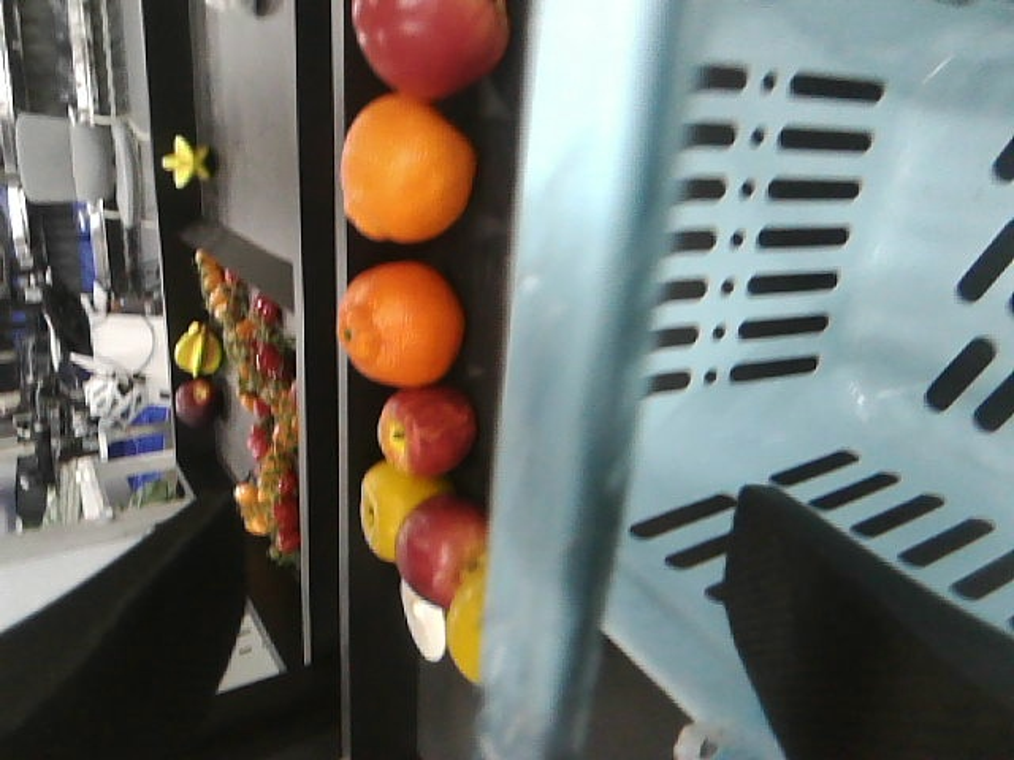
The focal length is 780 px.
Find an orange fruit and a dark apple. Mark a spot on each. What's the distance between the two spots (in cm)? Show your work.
Orange fruit: at (406, 159), depth ≈ 49.8 cm
Dark apple: at (441, 537), depth ≈ 53.6 cm
Offset in the image plane ≈ 25.2 cm
Depth offset = 53.6 − 49.8 = 3.8 cm
Straight-line distance = √(offset in the image plane² + depth offset²) = √(25.2² + 3.8²) = 25.5 cm
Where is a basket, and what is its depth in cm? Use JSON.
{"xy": [829, 363], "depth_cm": 30.3}
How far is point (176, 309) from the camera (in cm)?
129.6
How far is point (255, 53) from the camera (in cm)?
94.8
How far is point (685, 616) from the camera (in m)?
0.205
